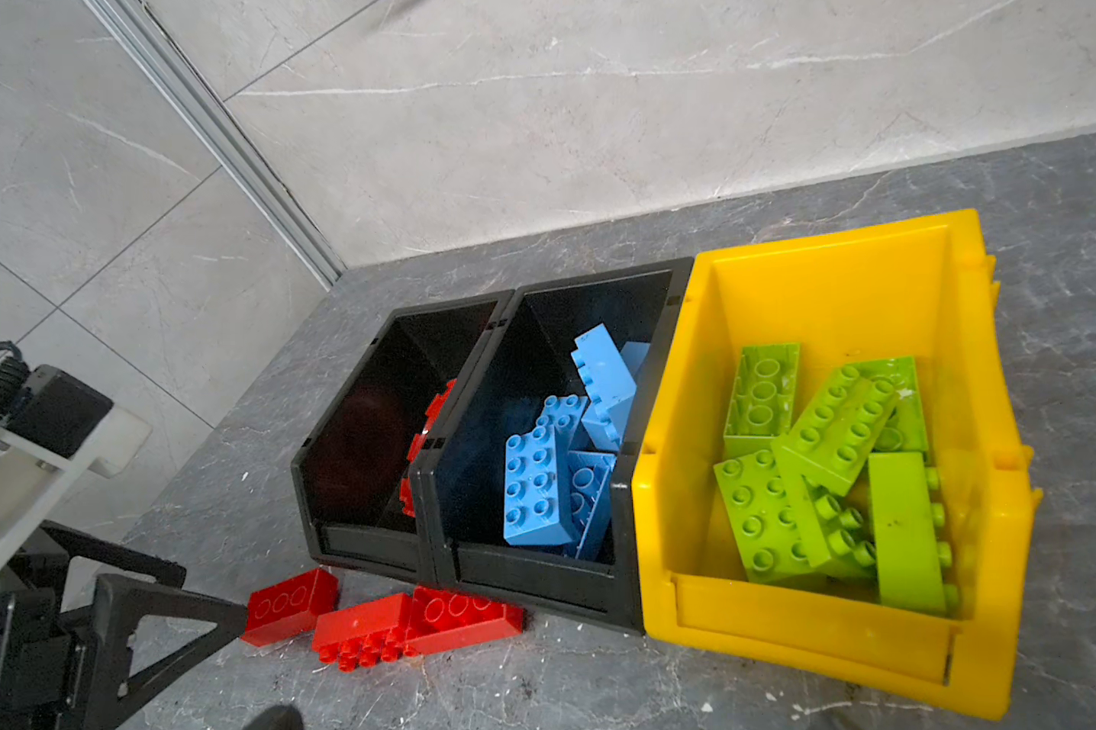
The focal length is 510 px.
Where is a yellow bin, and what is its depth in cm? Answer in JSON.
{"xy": [884, 291], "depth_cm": 24.5}
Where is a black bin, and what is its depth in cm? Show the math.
Position in the image: (630, 300)
Edges: (520, 603), (565, 280)
Size in pixels = √((565 − 520)² + (603 − 280)²) = 326 px
Physical size ≈ 17.9 cm
Depth = focal length × physical size / size in pixels = 510 × 17.9 / 326 = 28.0 cm
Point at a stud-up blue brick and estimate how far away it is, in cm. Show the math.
Position in the image: (538, 506)
Edges: (504, 493), (567, 482)
Size in pixels = √((567 − 504)² + (493 − 482)²) = 64 px
Physical size ≈ 3.5 cm
Depth = focal length × physical size / size in pixels = 510 × 3.5 / 64 = 27.9 cm
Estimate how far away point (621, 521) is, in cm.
21.1
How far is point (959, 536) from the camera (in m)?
0.18
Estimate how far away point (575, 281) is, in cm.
31.1
